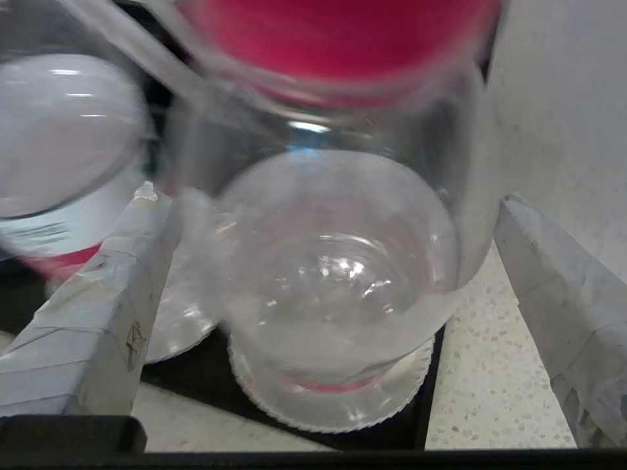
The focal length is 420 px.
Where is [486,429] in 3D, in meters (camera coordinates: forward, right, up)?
(0.200, 0.082, -0.092)

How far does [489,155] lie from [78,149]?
23.3cm

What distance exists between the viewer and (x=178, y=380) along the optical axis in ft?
0.645

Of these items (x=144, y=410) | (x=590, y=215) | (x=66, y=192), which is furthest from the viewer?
(x=590, y=215)

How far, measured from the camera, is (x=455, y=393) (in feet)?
0.673

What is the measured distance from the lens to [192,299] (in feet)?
0.649

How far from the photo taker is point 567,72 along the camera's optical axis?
29.4 centimetres

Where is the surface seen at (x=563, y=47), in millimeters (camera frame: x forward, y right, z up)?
(302, 178, 134)

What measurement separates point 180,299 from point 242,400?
0.055 m

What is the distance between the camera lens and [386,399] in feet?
0.648

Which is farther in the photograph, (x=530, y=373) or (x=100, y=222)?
(x=530, y=373)

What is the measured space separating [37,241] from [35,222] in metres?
0.011

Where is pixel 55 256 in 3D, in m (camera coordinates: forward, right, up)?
(0.146, -0.092, -0.008)

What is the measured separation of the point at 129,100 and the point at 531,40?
287mm

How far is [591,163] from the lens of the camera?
10.48 inches

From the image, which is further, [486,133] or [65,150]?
[486,133]

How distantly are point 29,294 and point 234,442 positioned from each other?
125mm

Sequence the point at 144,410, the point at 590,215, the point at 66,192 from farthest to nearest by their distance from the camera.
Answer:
the point at 590,215, the point at 144,410, the point at 66,192

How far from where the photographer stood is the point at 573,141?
27.3cm

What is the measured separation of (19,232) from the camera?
13.1 cm

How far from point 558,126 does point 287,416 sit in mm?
247

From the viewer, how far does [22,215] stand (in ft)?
0.412

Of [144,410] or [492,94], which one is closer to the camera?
[144,410]
